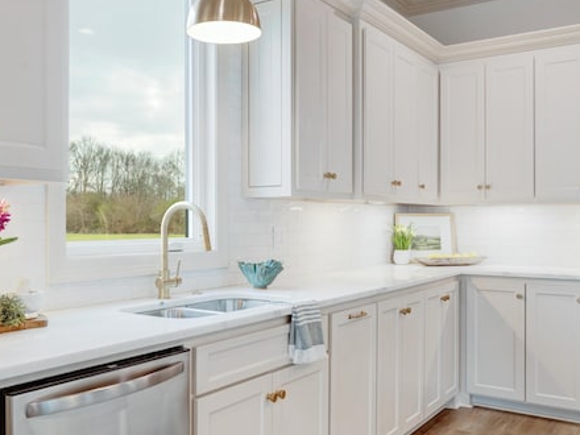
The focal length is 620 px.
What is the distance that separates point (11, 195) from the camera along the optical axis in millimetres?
2142

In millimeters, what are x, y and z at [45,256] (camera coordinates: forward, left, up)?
(2269, 904, -144)

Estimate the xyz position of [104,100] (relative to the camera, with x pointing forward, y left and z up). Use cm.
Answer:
(264, 79, 50)

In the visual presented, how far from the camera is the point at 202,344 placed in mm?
2009

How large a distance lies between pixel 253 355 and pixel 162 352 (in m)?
0.45

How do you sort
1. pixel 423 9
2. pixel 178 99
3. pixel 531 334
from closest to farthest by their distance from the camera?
1. pixel 178 99
2. pixel 531 334
3. pixel 423 9

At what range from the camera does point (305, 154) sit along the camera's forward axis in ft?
10.3

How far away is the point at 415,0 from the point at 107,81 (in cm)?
329

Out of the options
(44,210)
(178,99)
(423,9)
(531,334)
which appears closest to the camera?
(44,210)

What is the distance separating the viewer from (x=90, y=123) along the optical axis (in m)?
2.58

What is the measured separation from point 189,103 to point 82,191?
2.59ft

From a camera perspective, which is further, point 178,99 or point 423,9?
point 423,9

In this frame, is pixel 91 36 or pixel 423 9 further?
pixel 423 9

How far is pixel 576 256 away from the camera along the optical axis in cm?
450

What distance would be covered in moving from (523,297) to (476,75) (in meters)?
1.65

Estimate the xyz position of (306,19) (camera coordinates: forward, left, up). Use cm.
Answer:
(317, -8, 101)

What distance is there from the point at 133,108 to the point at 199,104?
40cm

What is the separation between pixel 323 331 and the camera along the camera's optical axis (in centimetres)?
262

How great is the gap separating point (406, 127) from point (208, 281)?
1.88 m

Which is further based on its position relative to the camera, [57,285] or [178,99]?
[178,99]

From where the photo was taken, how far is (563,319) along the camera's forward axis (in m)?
3.94

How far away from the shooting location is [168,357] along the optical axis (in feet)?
6.11

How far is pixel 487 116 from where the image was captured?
454 centimetres
